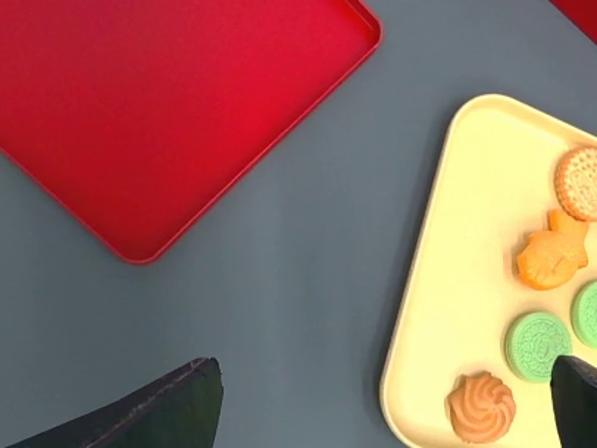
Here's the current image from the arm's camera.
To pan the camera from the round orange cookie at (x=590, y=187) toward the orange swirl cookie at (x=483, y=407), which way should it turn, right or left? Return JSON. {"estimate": "left"}
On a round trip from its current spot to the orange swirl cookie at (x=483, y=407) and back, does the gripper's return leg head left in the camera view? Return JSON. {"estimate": "yes"}
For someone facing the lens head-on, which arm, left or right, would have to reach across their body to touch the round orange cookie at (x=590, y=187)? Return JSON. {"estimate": "right"}
